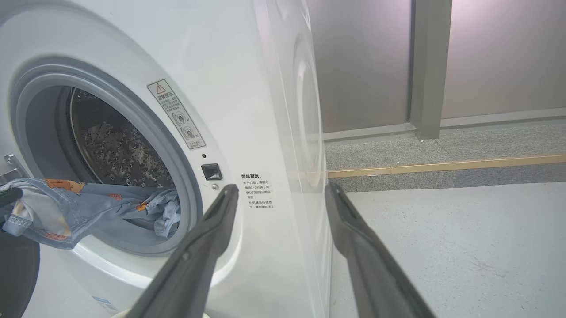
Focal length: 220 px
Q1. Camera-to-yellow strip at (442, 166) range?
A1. Looks like 83.2 cm.

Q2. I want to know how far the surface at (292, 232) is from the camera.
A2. Around 26.8 cm.

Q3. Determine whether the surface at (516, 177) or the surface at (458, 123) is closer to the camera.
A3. Closer: the surface at (516, 177)

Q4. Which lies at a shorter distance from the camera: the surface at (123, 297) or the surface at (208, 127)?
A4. the surface at (208, 127)

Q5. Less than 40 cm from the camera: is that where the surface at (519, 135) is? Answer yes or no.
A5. no

